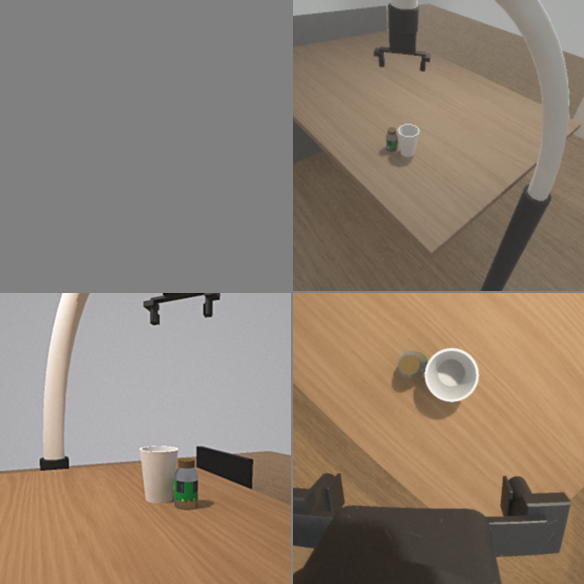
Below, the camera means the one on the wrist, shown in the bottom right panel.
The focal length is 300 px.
Relative to the camera, is the surface at (351,457) farther off than the bottle near (412,364)? Answer: Yes.
In terms of distance to the camera, which is greater: the surface at (550,572) or the surface at (361,388)? Answer: The surface at (550,572).
Measure how far the cup near (451,374) and the surface at (532,411) are from each other. Give it in m. Answer: 0.159 m.
What's the camera depth reading for the cup near (451,374), in m? Answer: 0.499 m.
I'm checking: the surface at (532,411) further than 0.79 m from the camera? Answer: No.
What's farther from the viewpoint: the surface at (354,487) or the surface at (496,402)? Answer: The surface at (354,487).
